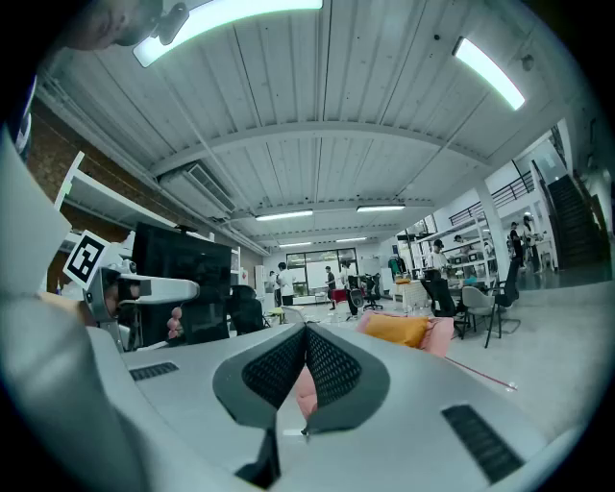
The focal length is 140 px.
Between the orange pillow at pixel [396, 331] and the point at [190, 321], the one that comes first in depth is the orange pillow at pixel [396, 331].
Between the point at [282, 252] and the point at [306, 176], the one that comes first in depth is the point at [306, 176].
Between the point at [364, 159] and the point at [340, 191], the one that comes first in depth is the point at [364, 159].
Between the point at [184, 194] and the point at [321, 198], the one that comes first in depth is the point at [184, 194].
